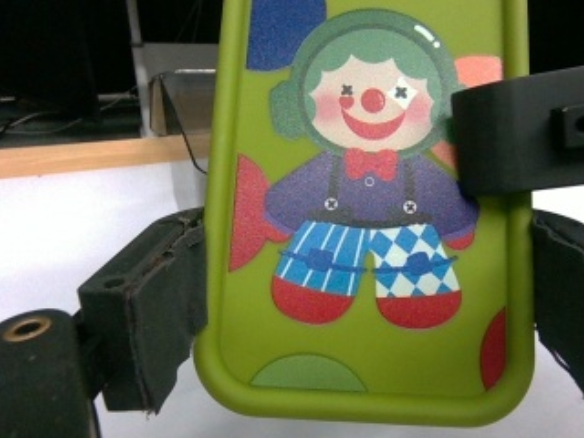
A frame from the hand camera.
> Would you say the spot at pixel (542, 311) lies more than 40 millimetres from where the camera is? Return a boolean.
True
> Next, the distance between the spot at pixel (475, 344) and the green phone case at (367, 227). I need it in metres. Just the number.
0.039
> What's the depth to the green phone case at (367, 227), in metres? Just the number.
0.101
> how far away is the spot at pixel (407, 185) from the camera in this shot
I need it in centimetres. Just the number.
10.0
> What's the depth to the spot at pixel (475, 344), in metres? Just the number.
0.092
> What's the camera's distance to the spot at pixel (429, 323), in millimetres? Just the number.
95
